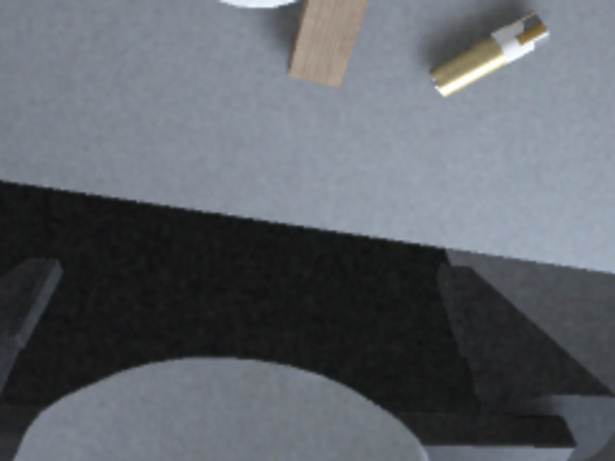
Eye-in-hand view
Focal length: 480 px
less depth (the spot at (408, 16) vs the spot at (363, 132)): The spot at (408, 16).
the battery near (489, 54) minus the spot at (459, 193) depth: -0.098 m.
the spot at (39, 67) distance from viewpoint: 0.308 m.
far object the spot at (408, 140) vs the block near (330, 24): The spot at (408, 140).
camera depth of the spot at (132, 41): 0.299 m.
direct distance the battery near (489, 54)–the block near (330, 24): 0.103 m.
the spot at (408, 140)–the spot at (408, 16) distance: 0.093 m.
